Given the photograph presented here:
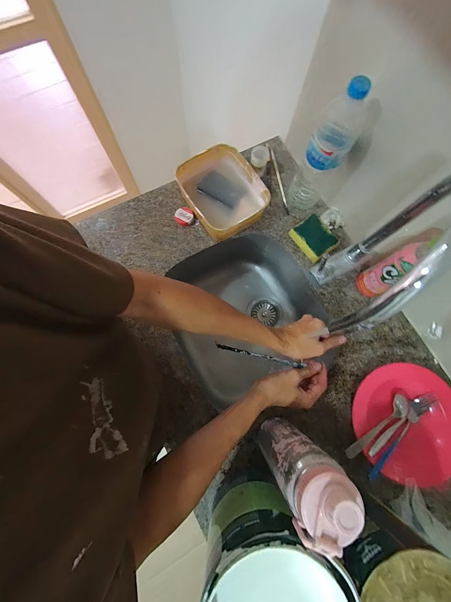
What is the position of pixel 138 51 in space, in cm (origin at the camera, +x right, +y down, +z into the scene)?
(-32.8, -94.3, 92.7)

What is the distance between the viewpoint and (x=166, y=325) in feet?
1.166

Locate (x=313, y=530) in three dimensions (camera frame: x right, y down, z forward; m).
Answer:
(0.088, 0.228, 0.244)

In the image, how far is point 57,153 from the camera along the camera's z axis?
1577 millimetres

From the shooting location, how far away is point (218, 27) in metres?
0.777

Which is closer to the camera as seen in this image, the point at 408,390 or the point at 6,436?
the point at 6,436

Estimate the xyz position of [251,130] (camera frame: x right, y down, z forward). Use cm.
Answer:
(13.4, -89.4, 129.0)

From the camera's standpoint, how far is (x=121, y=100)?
1.229 m

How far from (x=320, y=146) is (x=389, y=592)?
2.073ft

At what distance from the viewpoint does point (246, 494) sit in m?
0.386

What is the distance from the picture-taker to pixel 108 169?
1.578 metres

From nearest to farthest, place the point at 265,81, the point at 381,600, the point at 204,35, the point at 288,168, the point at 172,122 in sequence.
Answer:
the point at 381,600 → the point at 288,168 → the point at 204,35 → the point at 265,81 → the point at 172,122

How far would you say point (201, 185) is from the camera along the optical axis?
59.0cm

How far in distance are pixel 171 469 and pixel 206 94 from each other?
1398 mm

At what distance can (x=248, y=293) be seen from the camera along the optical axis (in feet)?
2.550

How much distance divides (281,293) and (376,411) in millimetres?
401

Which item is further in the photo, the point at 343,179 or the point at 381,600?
the point at 343,179

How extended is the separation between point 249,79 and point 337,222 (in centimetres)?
86.6

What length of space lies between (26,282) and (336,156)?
50.8cm

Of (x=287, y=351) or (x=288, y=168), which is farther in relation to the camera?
(x=288, y=168)

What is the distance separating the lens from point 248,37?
798 millimetres

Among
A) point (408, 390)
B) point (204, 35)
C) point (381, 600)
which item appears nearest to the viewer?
point (381, 600)

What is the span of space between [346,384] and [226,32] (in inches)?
44.14
